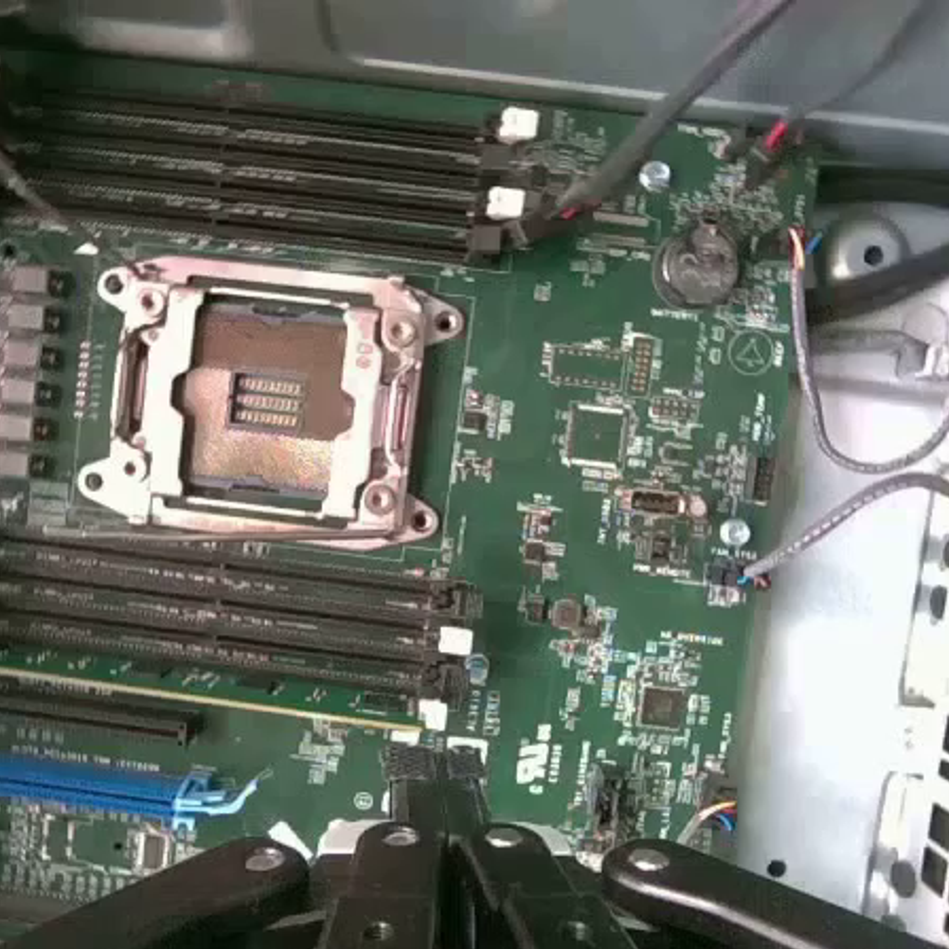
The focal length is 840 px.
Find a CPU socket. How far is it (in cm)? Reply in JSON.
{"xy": [267, 380], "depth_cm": 24.1}
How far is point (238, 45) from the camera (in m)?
0.236
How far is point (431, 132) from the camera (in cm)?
24.0
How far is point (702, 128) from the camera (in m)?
0.241
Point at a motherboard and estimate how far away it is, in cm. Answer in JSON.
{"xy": [208, 475], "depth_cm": 24.1}
